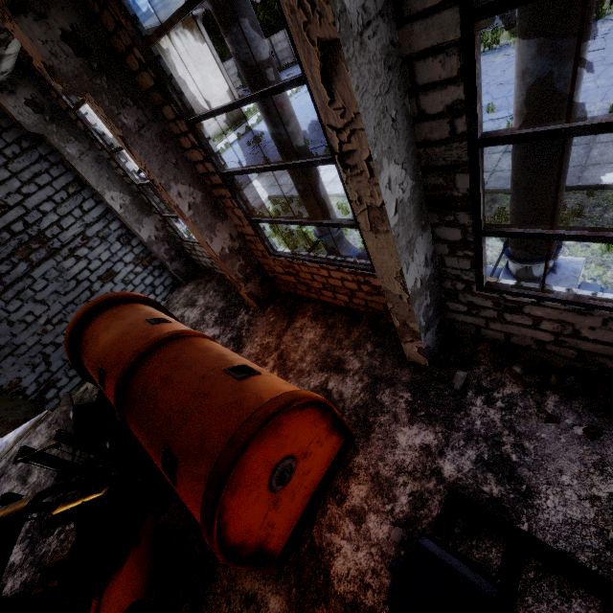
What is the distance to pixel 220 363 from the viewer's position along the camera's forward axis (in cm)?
466

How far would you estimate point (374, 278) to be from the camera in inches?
216

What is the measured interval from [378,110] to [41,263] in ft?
31.9

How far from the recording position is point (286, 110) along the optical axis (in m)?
5.38

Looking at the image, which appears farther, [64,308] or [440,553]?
[64,308]

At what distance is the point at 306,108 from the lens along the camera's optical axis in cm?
2266

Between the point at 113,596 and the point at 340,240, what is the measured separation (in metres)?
7.16

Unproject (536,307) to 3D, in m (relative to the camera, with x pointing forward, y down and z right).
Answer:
(3.95, 0.02, 2.97)

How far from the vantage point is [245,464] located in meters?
3.44

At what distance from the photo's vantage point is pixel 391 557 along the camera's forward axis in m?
3.92

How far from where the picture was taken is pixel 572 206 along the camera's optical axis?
687cm

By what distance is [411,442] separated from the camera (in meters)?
4.63

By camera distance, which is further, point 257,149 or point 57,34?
point 257,149

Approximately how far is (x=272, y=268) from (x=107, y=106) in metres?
4.29

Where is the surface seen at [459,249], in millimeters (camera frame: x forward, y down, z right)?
(3955, -735, 1971)

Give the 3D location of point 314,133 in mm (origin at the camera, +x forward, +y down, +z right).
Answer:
(18000, -10153, 478)

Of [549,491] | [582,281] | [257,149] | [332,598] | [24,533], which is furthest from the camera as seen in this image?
[257,149]

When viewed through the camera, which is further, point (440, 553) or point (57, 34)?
point (57, 34)

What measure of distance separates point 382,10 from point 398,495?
5388mm

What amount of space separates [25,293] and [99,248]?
2161 mm

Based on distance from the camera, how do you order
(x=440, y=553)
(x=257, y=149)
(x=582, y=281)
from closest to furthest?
(x=440, y=553)
(x=582, y=281)
(x=257, y=149)

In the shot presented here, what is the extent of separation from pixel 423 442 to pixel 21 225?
1054 cm

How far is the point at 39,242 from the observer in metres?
8.24
